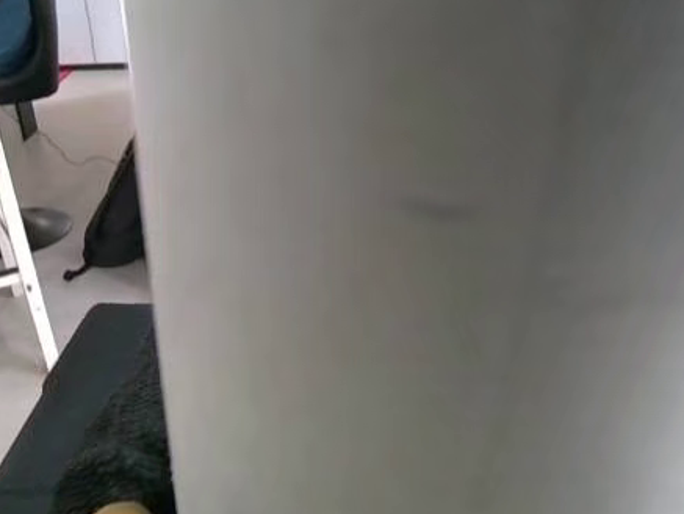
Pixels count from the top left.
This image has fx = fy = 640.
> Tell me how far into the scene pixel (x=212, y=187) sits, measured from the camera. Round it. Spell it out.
Six centimetres
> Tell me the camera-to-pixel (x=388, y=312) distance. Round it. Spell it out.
Five centimetres
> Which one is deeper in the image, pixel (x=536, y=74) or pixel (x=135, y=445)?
Pixel (x=135, y=445)
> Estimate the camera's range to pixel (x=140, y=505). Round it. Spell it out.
Seven centimetres
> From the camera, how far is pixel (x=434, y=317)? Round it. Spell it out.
Five centimetres
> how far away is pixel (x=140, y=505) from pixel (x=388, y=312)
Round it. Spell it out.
Three centimetres
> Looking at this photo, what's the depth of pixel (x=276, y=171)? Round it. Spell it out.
Five centimetres
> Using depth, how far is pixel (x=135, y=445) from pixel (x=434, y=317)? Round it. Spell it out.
Four centimetres
